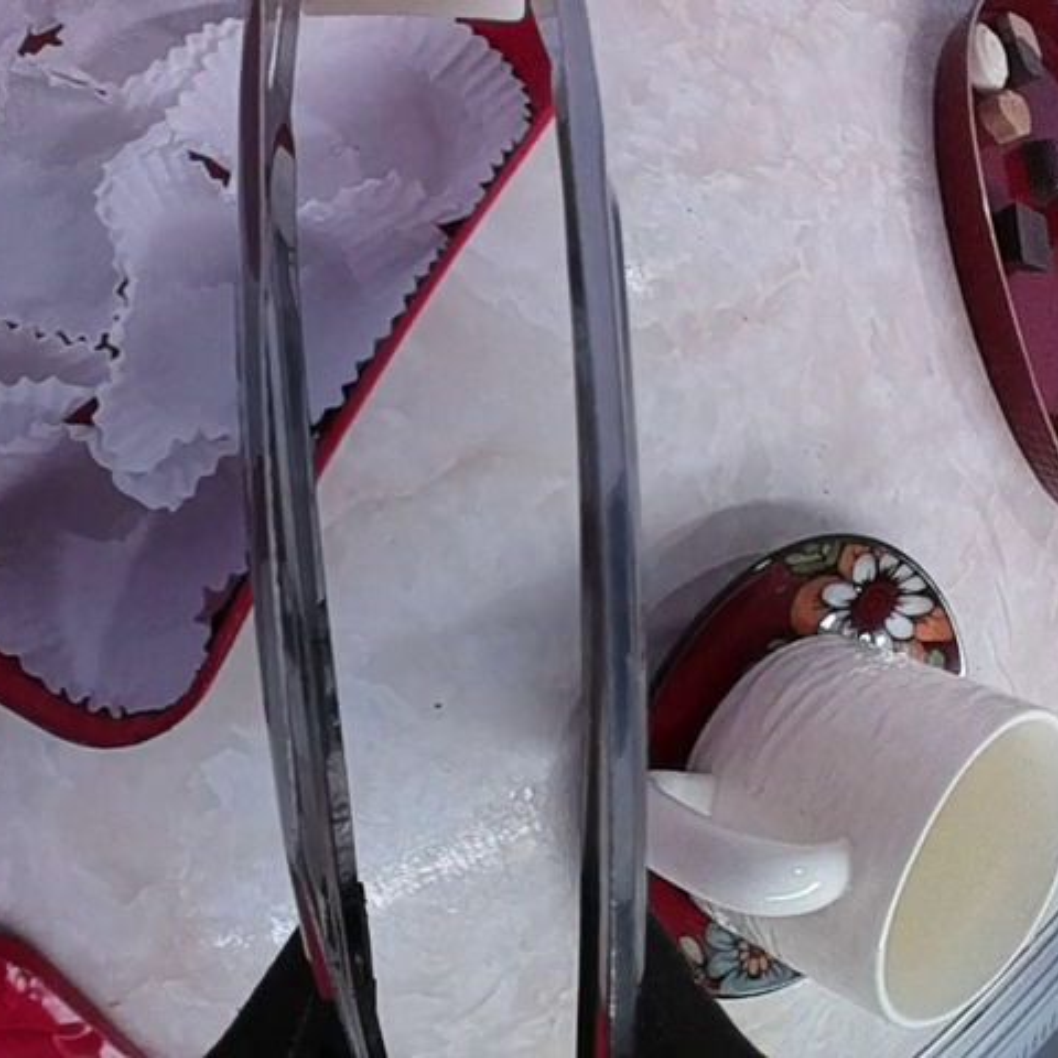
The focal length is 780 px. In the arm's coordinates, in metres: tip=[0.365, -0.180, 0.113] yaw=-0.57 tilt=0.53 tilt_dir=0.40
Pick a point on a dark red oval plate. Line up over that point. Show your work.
Dark red oval plate: pixel (1054, 362)
Where the gripper would land: (345, 723)
Error right in the image: about 0.321 m
Error up in the image: about 0.119 m
Image right, in the arm's axes = (cos(yaw), sin(yaw)) = (cos(-0.57), sin(-0.57)) = (0.842, -0.540)
Image up, in the arm's axes = (-sin(yaw), cos(yaw)) = (0.540, 0.842)
Move = error right * image right + error up * image up = 0.321 * (0.842, -0.540) + 0.119 * (0.540, 0.842) = (0.335, -0.073) m
Goal = tip + move = (0.365, -0.180) + (0.335, -0.073) = (0.700, -0.253) m
Length of the move = sqrt(0.335^2 + (-0.073)^2) = 0.343 m
Lined up already (within 0.02 m)? 0.343 >= 0.02, so no
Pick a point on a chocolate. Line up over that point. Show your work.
Chocolate: pixel (1021, 230)
Where the gripper would land: (345, 723)
Error right in the image: about 0.271 m
Error up in the image: about 0.168 m
Image right, in the arm's axes = (cos(yaw), sin(yaw)) = (cos(-0.57), sin(-0.57)) = (0.842, -0.540)
Image up, in the arm's axes = (-sin(yaw), cos(yaw)) = (0.540, 0.842)
Move = error right * image right + error up * image up = 0.271 * (0.842, -0.540) + 0.168 * (0.540, 0.842) = (0.319, -0.005) m
Goal = tip + move = (0.365, -0.180) + (0.319, -0.005) = (0.684, -0.185) m
Length of the move = sqrt(0.319^2 + (-0.005)^2) = 0.319 m
Lined up already (within 0.02 m)? 0.319 >= 0.02, so no
